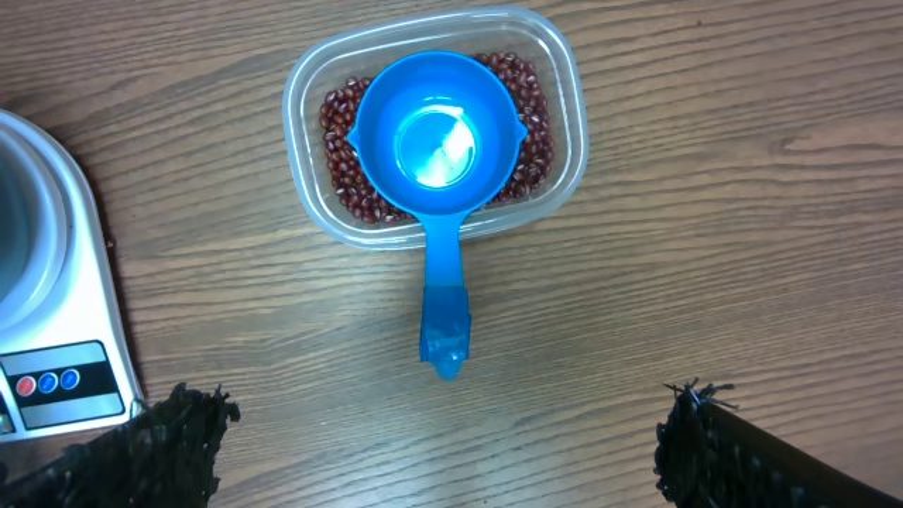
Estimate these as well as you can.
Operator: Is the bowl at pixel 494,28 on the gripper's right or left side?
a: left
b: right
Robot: b: right
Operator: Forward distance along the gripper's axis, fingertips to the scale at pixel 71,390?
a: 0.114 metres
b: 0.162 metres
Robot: b: 0.162 metres
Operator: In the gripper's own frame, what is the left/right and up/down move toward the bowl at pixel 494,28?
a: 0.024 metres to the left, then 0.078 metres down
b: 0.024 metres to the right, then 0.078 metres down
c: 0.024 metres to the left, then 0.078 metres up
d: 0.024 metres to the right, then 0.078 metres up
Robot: d: 0.024 metres to the right, then 0.078 metres up
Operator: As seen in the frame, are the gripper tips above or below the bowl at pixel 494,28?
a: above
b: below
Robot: b: below
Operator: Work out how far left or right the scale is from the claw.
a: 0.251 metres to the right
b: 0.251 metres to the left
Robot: b: 0.251 metres to the left
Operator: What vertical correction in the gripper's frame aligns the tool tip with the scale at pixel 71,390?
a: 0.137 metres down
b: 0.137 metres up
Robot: a: 0.137 metres down
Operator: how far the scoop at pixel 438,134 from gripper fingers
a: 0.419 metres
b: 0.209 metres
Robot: b: 0.209 metres
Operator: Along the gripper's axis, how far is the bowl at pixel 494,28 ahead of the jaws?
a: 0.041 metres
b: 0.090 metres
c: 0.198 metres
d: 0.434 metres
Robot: c: 0.198 metres
